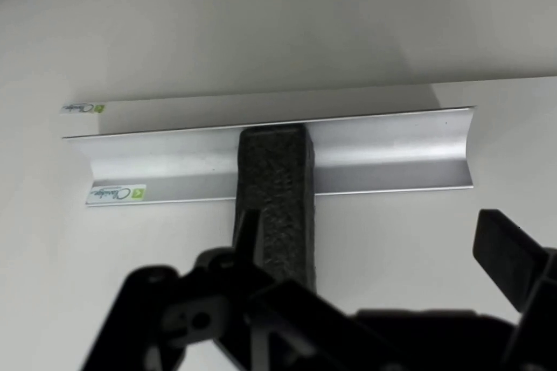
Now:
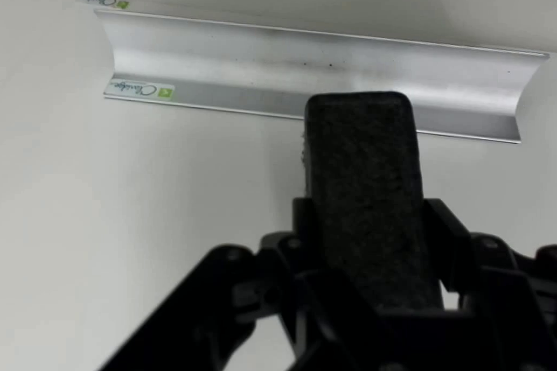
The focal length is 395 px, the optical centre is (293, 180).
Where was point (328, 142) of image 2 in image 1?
moved
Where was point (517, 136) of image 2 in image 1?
[470, 180]
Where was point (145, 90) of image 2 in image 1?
[120, 193]
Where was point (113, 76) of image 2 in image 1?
[93, 184]
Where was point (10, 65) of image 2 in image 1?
[7, 187]
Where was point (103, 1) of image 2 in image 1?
[82, 109]
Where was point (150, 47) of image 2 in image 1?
[117, 156]
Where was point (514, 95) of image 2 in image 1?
[460, 140]
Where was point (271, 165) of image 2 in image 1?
hidden
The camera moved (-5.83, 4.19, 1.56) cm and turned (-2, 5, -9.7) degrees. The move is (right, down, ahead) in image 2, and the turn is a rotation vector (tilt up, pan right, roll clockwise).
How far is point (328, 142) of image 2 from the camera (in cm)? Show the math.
Same point in image 1: it moved, so can't triangulate
Depth by eye ~ 17.6 cm
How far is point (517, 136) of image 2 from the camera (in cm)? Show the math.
Same point in image 1: (470, 180)
Lens distortion: small
Corrected for the turn = (470, 180) rotated by (2, -5, 9.7) degrees = (429, 192)
Shift in x = 429 - 517 = -88 px
Pixels from centre = 429 - 293 = 136 px
Depth = (focal length * move right - pixels from centre * move ahead) / shift = (395 * (-5.83) - 136 * 1.56) / (-88) = (-2302.85 - 212.16) / (-88) = -2515.01 / (-88) = 28.6 cm
